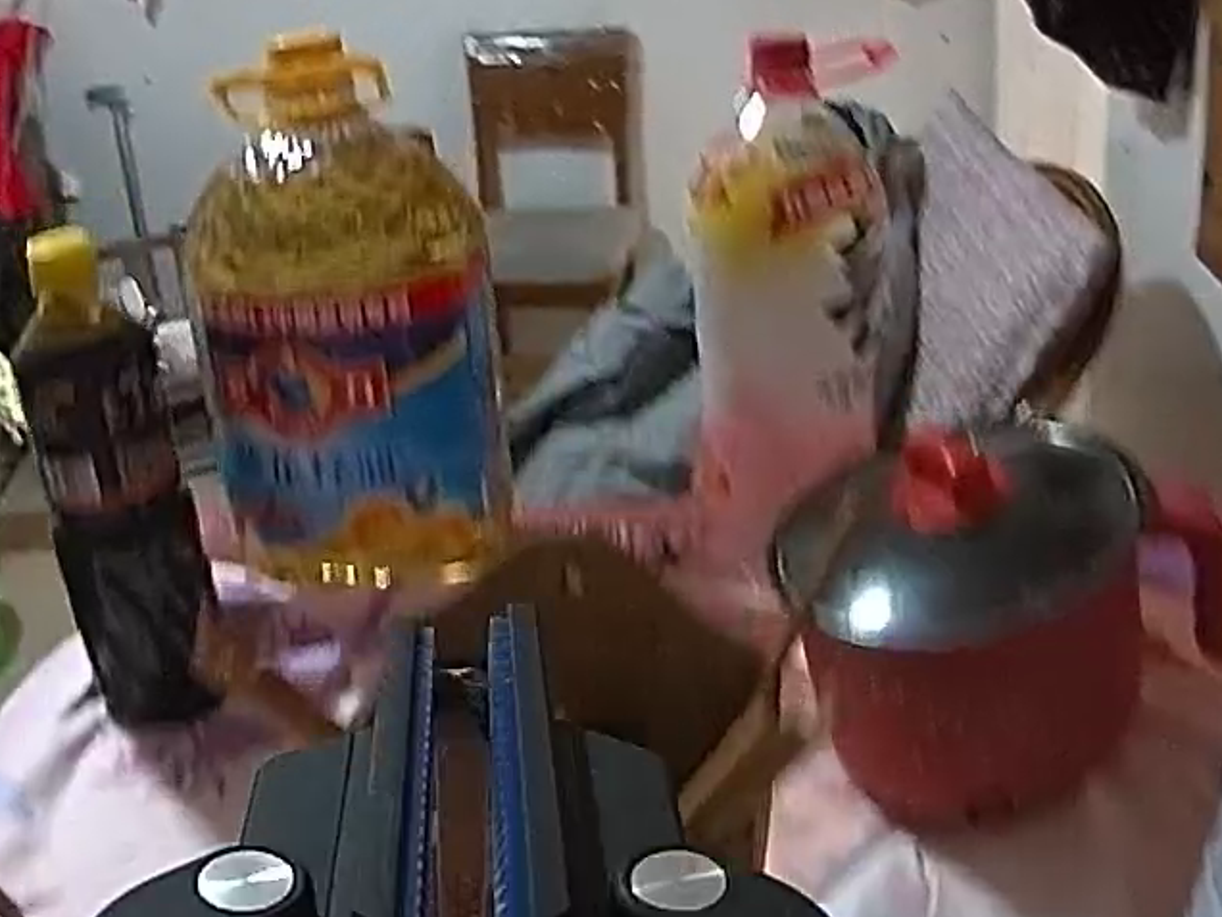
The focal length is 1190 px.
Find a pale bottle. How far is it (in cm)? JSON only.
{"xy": [781, 310], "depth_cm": 56.2}
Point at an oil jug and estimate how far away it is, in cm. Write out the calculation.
Position in the image: (346, 350)
Opposite edges: (317, 30), (364, 592)
Apparent size = sqrt((364 - 317)**2 + (592 - 30)**2) = 564 px
Actual size ~ 30.6 cm
Depth = focal length * actual size / apparent size = 1190 * 30.6 / 564 = 64.6 cm
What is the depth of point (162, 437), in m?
0.582
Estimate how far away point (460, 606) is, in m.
0.407
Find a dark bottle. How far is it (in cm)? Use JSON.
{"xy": [110, 485], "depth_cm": 56.5}
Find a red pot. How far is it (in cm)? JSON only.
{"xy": [971, 656], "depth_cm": 41.4}
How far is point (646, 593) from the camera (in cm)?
38.6
